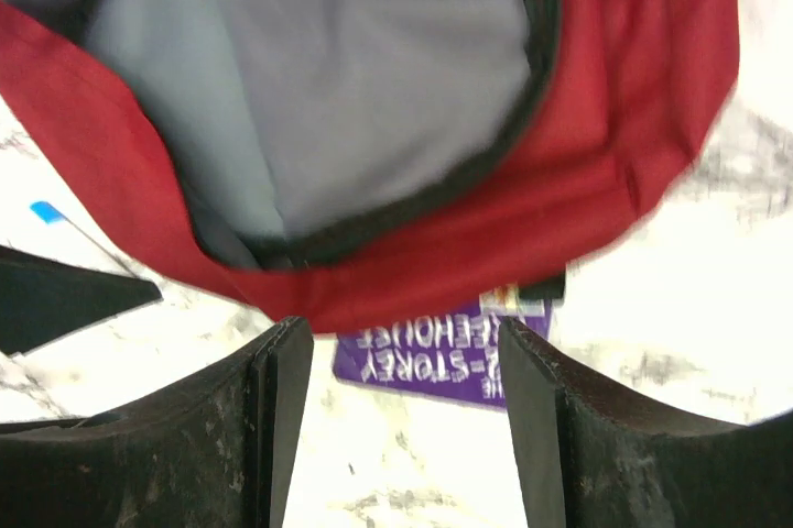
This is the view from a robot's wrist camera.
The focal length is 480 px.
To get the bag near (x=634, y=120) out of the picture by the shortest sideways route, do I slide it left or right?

right

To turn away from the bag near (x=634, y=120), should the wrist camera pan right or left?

left

